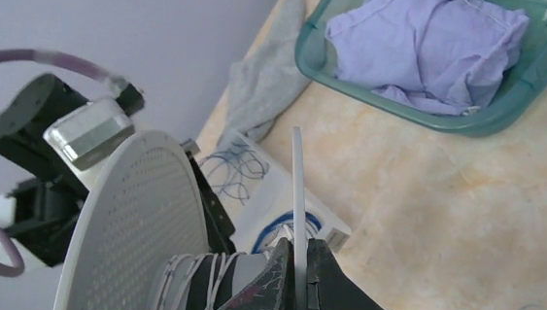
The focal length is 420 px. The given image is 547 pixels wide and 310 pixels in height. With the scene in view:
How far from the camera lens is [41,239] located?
377 millimetres

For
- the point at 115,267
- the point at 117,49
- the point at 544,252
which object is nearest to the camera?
the point at 115,267

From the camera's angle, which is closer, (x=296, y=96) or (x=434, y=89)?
(x=434, y=89)

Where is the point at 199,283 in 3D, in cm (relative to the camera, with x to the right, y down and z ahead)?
(-3.0, 5.2, 17.1)

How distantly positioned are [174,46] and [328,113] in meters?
0.38

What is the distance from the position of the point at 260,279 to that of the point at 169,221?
0.314 feet

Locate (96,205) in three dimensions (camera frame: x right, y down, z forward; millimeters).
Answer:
(-54, 16, 134)

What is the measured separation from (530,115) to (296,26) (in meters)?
0.47

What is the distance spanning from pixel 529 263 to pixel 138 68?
2.415ft

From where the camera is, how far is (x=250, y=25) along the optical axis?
0.94 metres

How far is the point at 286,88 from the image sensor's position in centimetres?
73.7

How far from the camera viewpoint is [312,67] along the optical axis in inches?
24.08

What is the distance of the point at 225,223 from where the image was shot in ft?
1.16

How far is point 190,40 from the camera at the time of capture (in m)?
0.88

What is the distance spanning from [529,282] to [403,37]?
0.30 metres

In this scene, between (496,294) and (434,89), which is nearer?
(496,294)

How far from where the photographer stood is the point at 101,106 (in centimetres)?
26.4

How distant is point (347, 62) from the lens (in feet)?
1.87

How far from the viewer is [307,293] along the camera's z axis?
0.314 feet

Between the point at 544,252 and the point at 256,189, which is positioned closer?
the point at 544,252

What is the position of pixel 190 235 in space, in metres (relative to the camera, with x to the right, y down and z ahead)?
(-0.040, 0.039, 0.207)

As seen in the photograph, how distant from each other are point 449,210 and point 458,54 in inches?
6.97

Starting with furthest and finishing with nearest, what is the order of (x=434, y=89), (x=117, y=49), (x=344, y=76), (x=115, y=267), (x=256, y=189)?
(x=117, y=49), (x=256, y=189), (x=344, y=76), (x=434, y=89), (x=115, y=267)
